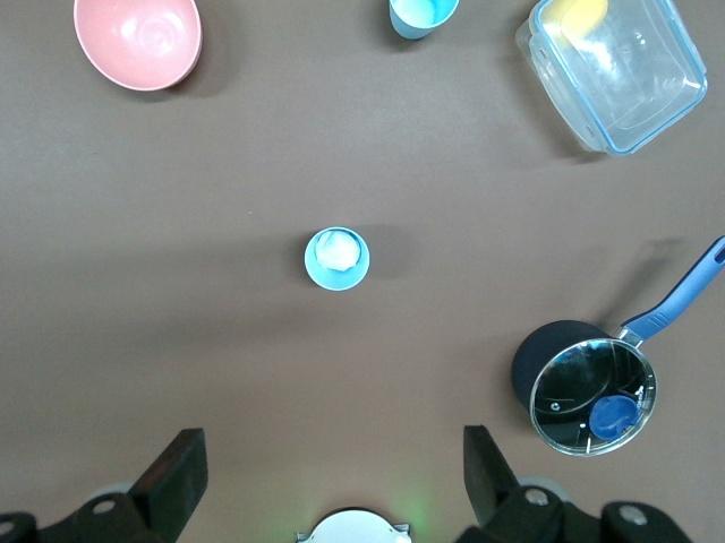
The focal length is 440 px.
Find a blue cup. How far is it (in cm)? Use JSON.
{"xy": [335, 253], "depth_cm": 59.3}
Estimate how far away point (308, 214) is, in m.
0.597
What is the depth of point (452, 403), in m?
0.674
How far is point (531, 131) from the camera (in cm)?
57.9
